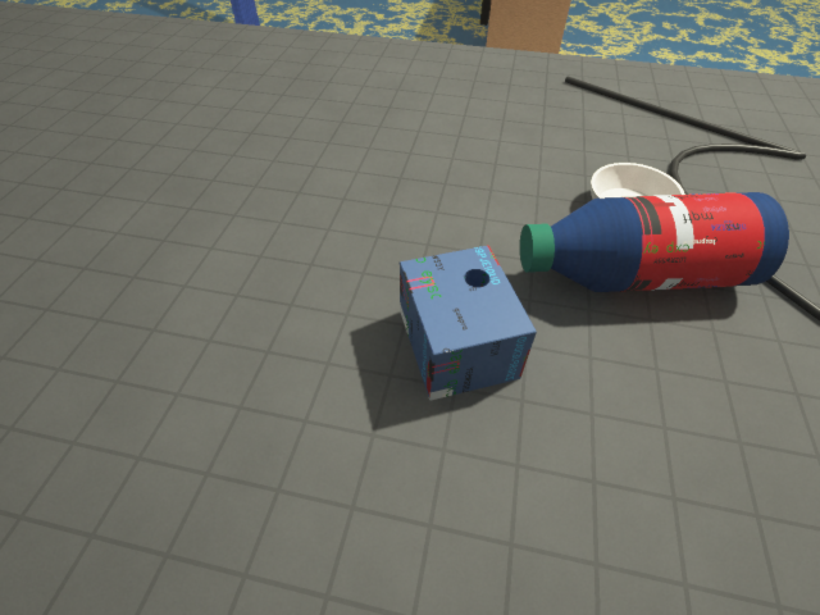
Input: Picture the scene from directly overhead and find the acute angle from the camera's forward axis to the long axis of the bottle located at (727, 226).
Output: 86°
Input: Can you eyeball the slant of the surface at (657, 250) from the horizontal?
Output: 54°
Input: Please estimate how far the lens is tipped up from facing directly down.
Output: 40°
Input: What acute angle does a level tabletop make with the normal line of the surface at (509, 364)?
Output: 0°
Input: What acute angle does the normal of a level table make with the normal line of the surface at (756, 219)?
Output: 24°
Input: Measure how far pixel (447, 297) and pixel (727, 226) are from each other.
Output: 6.7 in
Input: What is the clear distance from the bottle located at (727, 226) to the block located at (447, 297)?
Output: 1.0 in
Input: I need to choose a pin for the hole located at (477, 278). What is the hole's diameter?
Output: 0.6 in
